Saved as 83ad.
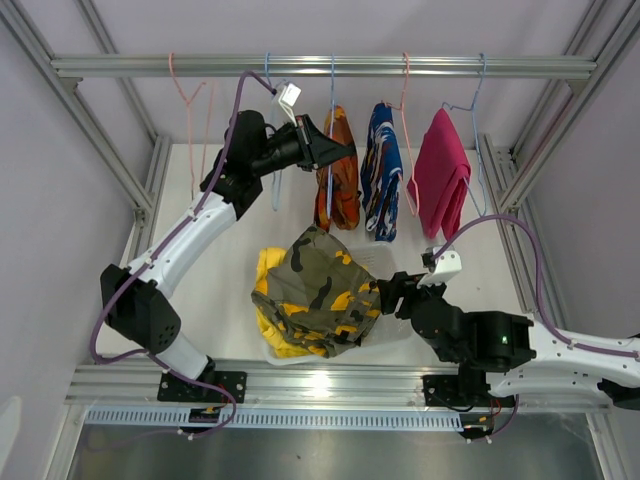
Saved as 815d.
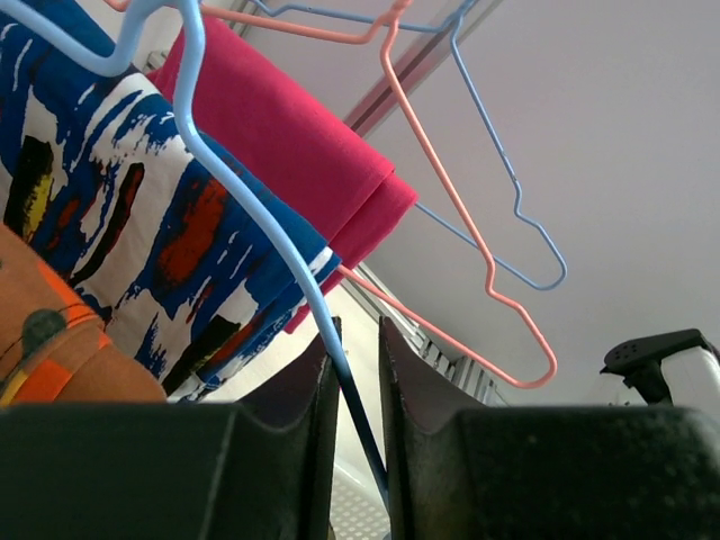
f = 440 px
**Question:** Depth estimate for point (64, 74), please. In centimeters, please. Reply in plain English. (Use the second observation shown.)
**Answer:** The z-distance from the camera to point (64, 74) is 25.5 cm.

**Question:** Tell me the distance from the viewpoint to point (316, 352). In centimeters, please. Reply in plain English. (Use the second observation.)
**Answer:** The distance between the lens and point (316, 352) is 11.2 cm.

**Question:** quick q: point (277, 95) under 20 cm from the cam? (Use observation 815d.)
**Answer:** no

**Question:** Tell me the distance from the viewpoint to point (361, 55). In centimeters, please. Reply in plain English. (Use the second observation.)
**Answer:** In camera coordinates, point (361, 55) has a depth of 65.8 cm.

